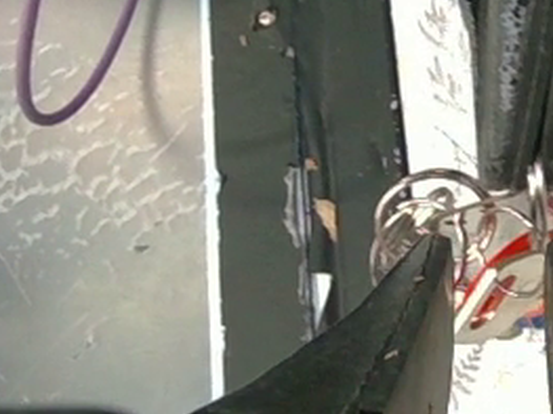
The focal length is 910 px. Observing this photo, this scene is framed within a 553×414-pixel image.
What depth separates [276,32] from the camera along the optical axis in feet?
1.770

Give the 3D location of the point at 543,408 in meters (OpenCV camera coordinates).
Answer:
(0.119, 0.091, 0.401)

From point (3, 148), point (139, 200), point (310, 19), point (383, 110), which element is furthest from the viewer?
point (3, 148)

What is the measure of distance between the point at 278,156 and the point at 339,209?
5.3cm

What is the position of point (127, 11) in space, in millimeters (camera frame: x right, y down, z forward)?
(-91, -125, 608)

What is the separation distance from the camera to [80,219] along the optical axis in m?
0.608

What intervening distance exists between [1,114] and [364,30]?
0.955ft

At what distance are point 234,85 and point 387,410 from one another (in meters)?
0.481

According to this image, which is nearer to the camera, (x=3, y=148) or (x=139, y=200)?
(x=139, y=200)

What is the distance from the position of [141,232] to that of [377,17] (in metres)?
0.191

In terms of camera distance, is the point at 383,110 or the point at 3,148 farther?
the point at 3,148

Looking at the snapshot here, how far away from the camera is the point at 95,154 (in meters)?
0.612

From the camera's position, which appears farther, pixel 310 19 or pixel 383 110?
pixel 310 19

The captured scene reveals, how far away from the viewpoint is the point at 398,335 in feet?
0.327

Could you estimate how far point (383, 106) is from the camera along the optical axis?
0.485 m

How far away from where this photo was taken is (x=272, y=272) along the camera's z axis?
1.666ft

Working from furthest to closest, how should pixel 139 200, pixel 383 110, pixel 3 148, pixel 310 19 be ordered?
pixel 3 148 → pixel 139 200 → pixel 310 19 → pixel 383 110

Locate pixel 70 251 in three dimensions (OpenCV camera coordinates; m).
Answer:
(-0.121, 0.026, 0.607)

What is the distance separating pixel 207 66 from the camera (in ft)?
1.867

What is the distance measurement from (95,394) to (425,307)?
48.3 centimetres

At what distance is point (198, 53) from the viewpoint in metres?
0.575

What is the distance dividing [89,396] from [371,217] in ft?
0.679

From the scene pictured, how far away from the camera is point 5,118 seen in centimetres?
67.5
